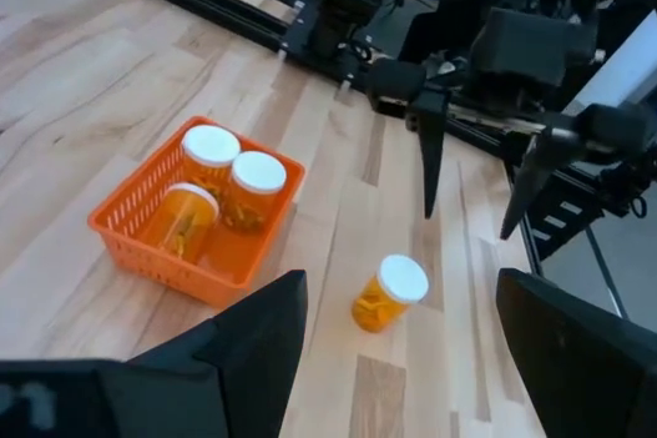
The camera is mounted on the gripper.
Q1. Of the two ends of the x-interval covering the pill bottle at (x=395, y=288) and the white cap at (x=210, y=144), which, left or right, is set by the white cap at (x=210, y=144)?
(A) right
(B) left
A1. (B)

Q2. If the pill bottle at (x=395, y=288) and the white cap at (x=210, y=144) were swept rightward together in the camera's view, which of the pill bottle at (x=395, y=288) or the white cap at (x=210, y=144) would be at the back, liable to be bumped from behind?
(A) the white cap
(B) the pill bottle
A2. (A)

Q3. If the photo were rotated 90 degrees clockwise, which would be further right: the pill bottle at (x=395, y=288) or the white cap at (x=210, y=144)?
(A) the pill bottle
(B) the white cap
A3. (B)

